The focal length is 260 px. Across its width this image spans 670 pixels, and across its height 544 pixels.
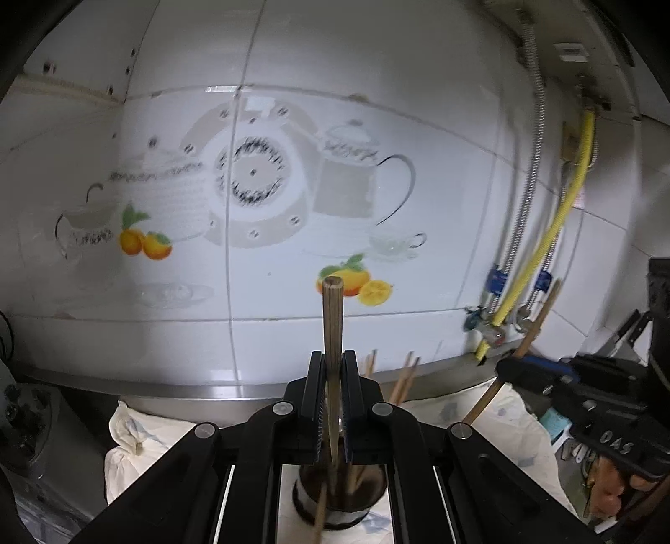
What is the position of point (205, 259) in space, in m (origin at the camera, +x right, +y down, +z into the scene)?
(-0.135, -0.032, 0.242)

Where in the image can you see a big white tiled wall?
(293, 63)

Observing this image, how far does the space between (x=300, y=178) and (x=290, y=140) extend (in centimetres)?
3.9

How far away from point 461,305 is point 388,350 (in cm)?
14.3

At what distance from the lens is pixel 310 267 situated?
28.3 centimetres

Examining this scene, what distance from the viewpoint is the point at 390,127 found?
0.759ft

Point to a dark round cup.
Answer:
(335,498)

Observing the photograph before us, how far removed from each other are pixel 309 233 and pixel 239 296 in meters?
0.103

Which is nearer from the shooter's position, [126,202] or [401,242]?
[126,202]

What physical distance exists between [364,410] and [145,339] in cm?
30.7

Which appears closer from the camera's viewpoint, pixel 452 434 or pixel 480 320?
pixel 452 434

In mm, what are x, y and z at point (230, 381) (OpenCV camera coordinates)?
(-147, 127, 325)

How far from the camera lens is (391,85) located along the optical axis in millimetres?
208

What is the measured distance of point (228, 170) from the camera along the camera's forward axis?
209mm

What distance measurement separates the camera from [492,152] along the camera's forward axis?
0.276 metres

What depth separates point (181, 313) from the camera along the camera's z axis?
259 millimetres

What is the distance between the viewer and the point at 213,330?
0.282 m

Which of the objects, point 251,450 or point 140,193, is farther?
point 140,193

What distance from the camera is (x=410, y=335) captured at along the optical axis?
15.15 inches
